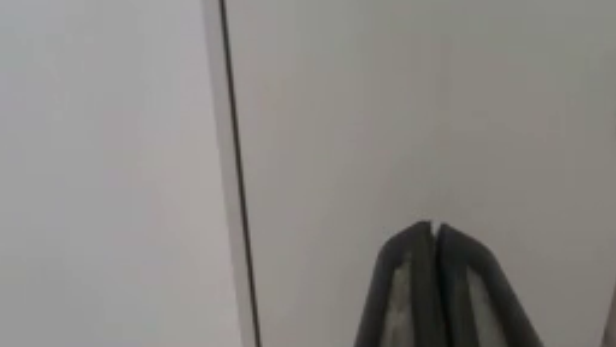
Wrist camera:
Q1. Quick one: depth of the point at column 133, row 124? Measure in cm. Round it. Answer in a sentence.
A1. The point at column 133, row 124 appears at a camera distance of 73cm.

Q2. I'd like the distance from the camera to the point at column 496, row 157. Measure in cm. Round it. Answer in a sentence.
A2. The camera is separated from the point at column 496, row 157 by 44cm.

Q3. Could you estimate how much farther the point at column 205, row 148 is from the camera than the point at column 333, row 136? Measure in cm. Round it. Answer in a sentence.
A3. The camera's distance to the point at column 205, row 148 is greater than its distance to the point at column 333, row 136 by 31cm.

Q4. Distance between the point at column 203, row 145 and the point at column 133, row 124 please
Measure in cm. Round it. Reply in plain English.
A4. Straight-line distance, the point at column 203, row 145 to the point at column 133, row 124: 6cm.

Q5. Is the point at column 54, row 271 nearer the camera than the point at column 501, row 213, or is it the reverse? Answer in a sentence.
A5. Between the point at column 54, row 271 and the point at column 501, row 213, the one closer to the camera is the point at column 501, row 213.

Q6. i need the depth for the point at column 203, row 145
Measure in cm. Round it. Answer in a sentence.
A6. The point at column 203, row 145 has a depth from the camera of 74cm.

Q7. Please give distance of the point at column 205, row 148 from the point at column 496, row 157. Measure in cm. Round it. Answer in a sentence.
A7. From the point at column 205, row 148 to the point at column 496, row 157 it is 36cm.

